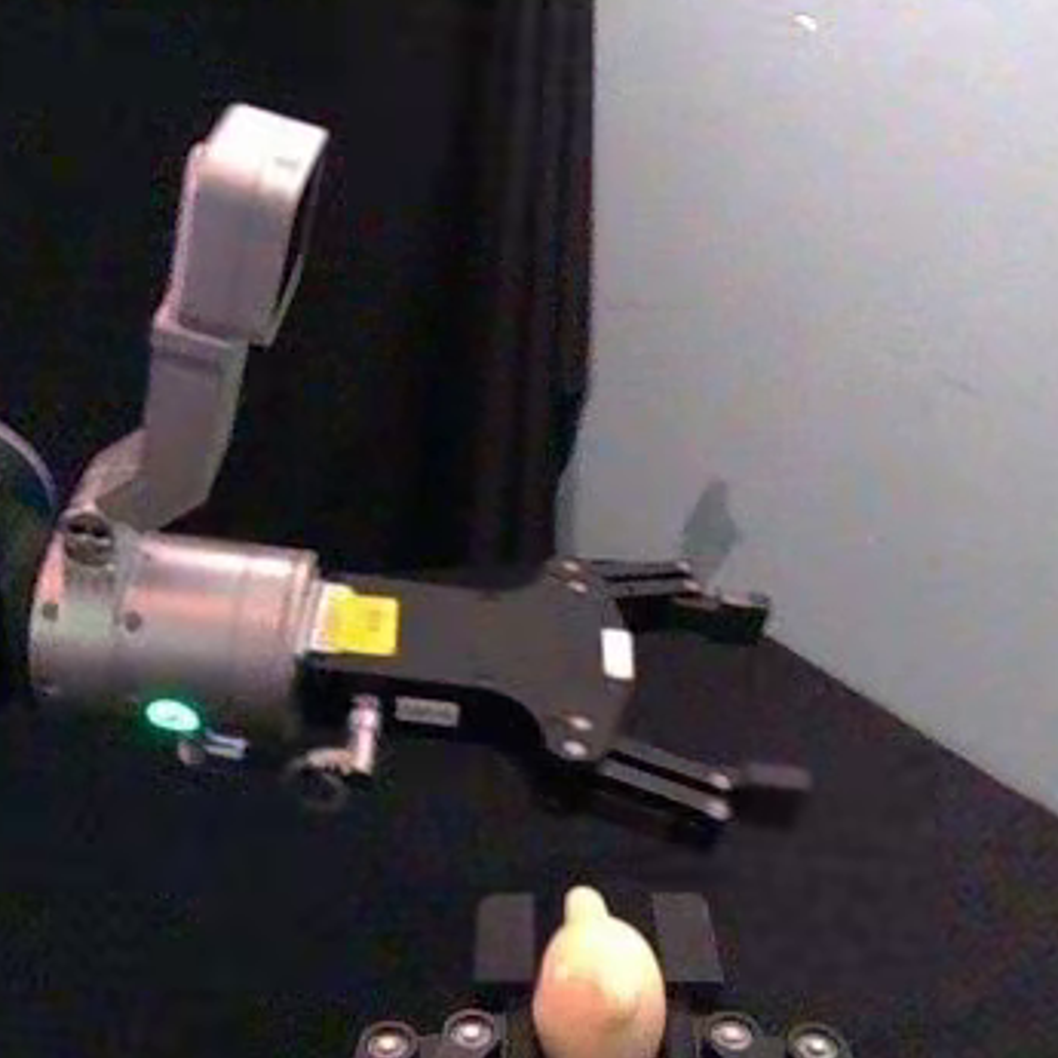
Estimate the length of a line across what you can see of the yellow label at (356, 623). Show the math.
Real span ≈ 2.5 cm
Opposite edges: (316, 615), (400, 632)
Span in pixels = √((400 - 316)² + (632 - 615)²) = 86 px
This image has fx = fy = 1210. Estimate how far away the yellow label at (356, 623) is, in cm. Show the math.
Depth = focal length × real span / span in pixels = 1210 × 2.5 / 86 = 35.2 cm
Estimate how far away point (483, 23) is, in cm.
93.6
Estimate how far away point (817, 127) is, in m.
0.704
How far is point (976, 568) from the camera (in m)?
0.617
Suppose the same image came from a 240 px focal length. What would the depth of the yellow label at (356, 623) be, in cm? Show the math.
Depth = focal length × real span / span in pixels = 240 × 2.5 / 86 = 7.0 cm
